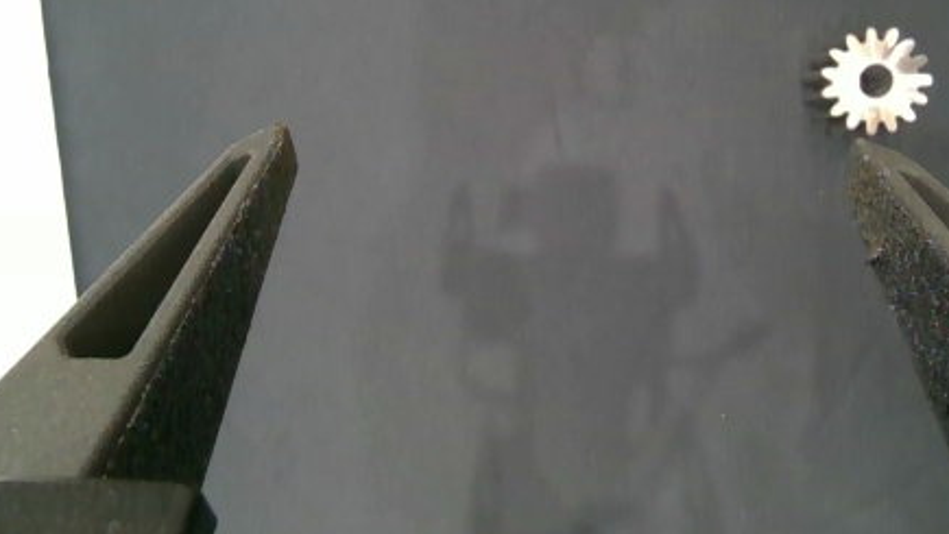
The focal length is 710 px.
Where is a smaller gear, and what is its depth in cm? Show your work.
Pixel: (875, 83)
Opposite edges: (825, 81), (930, 81)
Size in the image = 930 - 825 = 105 px
Physical size ≈ 4.7 cm
Depth = focal length * physical size / size in the image = 710 * 4.7 / 105 = 31.8 cm
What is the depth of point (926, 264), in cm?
9.9
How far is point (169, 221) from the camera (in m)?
0.10
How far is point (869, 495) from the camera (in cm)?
37.4
